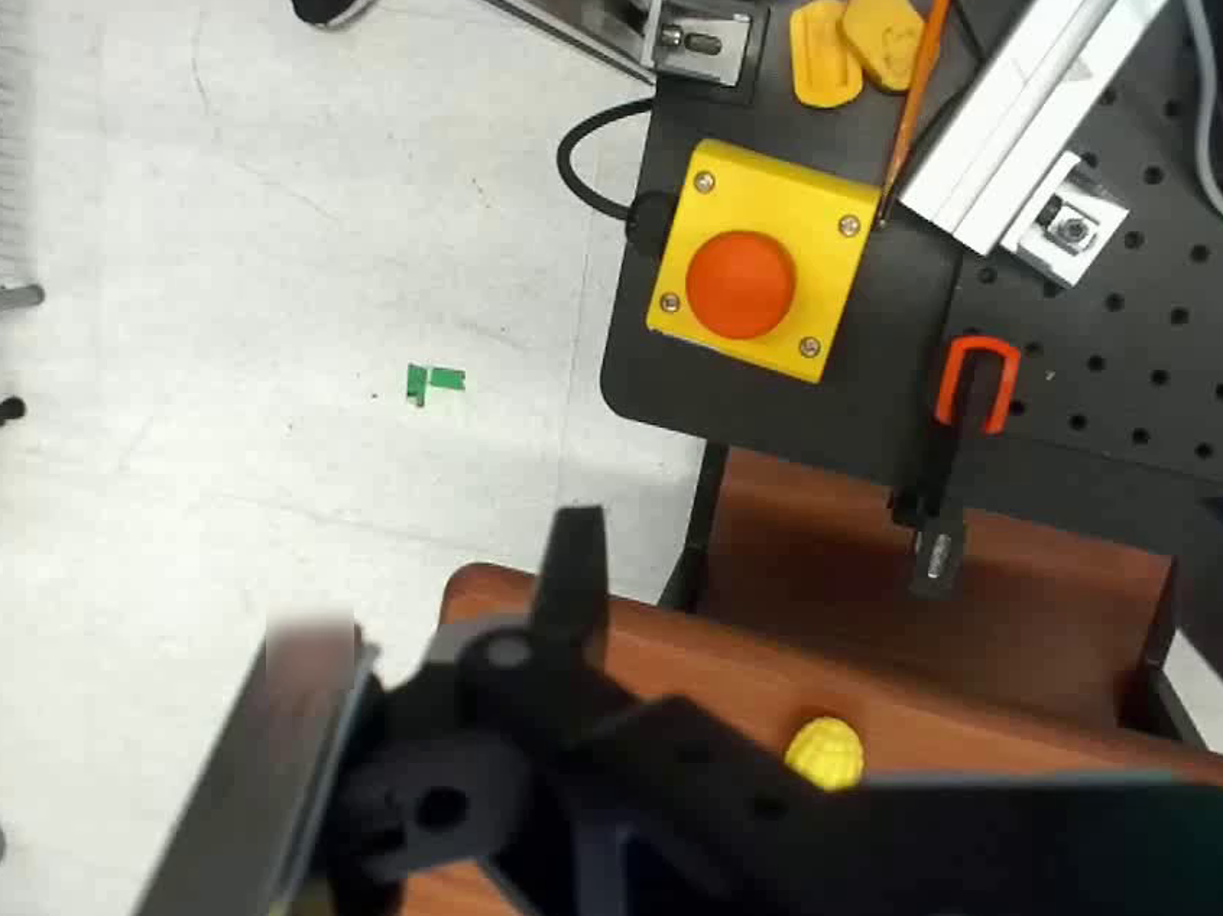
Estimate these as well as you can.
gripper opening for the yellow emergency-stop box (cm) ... 8.0
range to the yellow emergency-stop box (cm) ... 43.7
